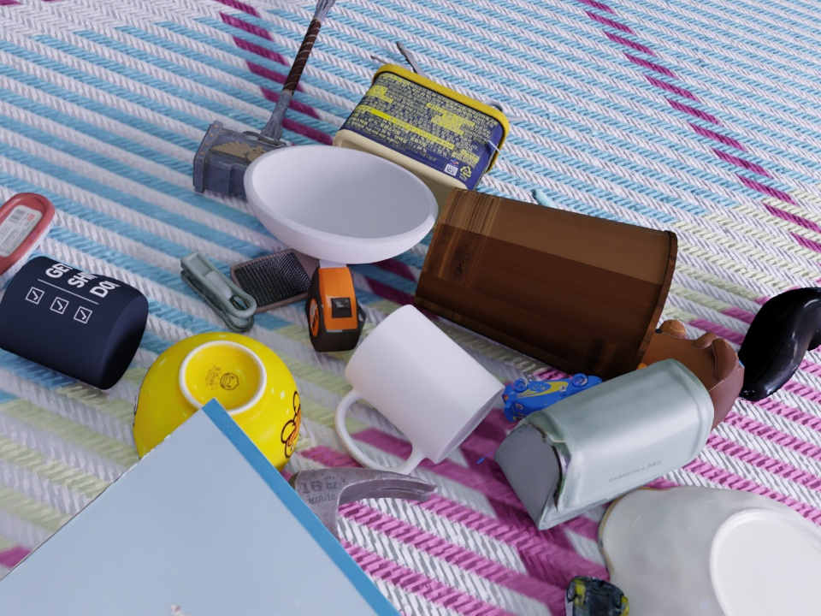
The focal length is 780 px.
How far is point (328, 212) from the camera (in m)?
0.587
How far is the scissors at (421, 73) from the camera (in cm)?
82.1
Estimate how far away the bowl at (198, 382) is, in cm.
53.4
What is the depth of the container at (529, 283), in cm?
61.6
